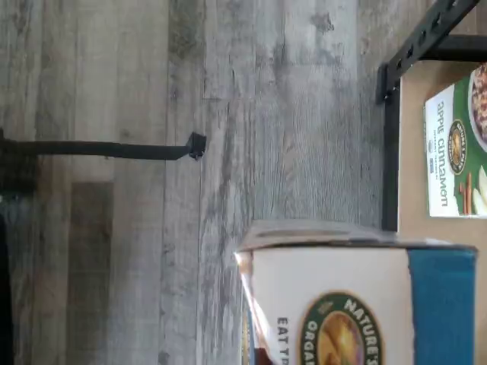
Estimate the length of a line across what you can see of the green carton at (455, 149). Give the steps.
Physical span ≈ 12.1 cm
Opposite edges: (455, 84), (455, 216)
Span in the image = 216 - 84 = 132 px
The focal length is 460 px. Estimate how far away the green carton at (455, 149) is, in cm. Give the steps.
Distance from the camera = focal length × physical span / span in the image = 460 × 12.1 / 132 = 42.2 cm
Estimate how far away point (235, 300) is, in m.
0.577
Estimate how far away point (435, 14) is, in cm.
39.1
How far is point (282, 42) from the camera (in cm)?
60.1
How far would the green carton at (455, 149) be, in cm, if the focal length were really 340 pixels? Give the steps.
Distance from the camera = focal length × physical span / span in the image = 340 × 12.1 / 132 = 31.2 cm
